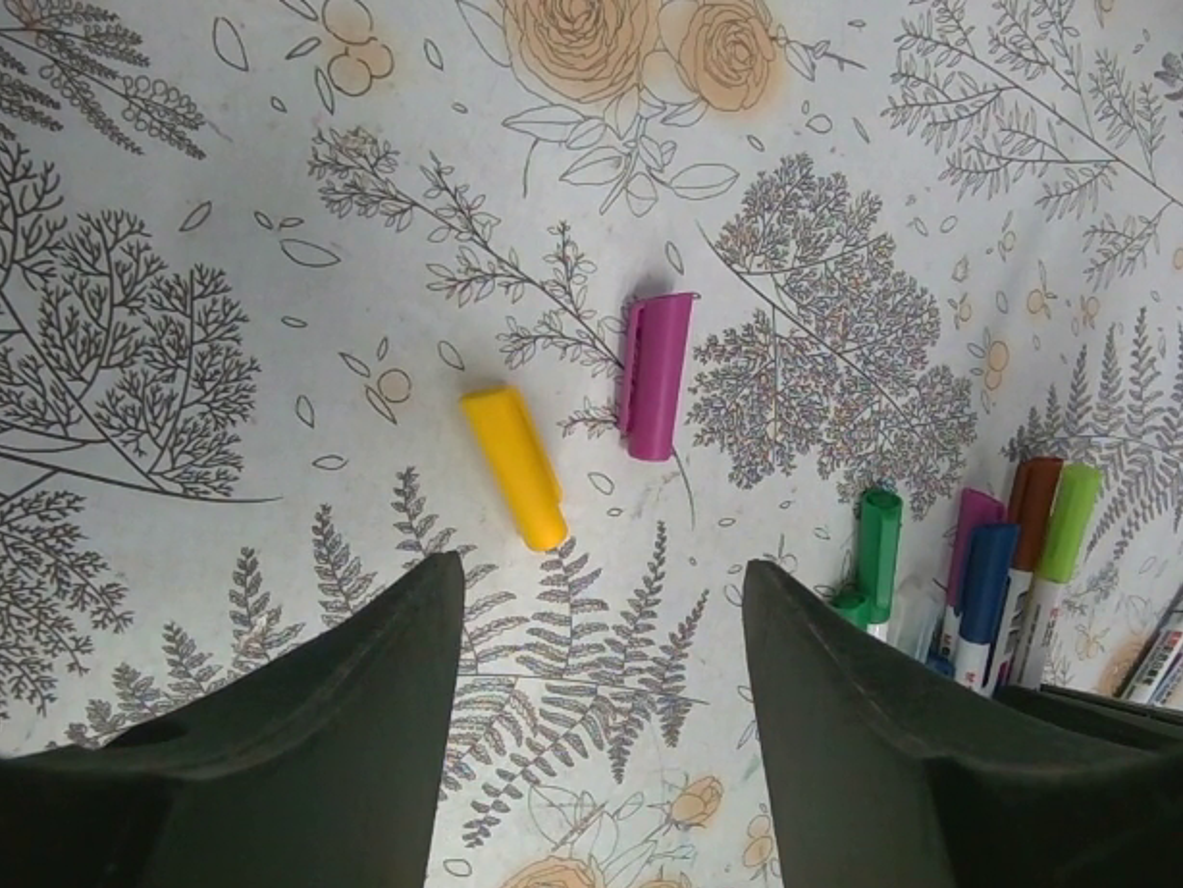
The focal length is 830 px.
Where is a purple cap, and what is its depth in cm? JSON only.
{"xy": [656, 374], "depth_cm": 20.1}
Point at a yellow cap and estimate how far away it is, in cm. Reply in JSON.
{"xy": [517, 467], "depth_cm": 19.0}
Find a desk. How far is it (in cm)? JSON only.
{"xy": [51, 251], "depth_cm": 14.4}
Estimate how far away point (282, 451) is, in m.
0.17
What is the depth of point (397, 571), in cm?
19.0
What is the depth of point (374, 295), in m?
0.17
